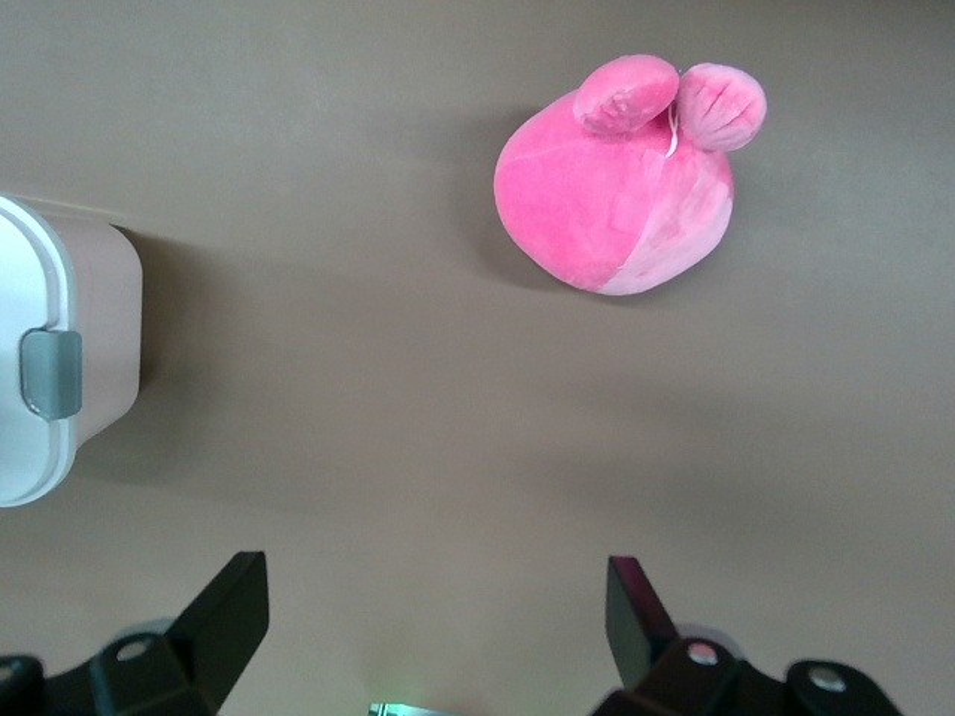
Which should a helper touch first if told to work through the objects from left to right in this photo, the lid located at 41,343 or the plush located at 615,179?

the lid

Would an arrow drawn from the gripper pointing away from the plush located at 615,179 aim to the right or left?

left

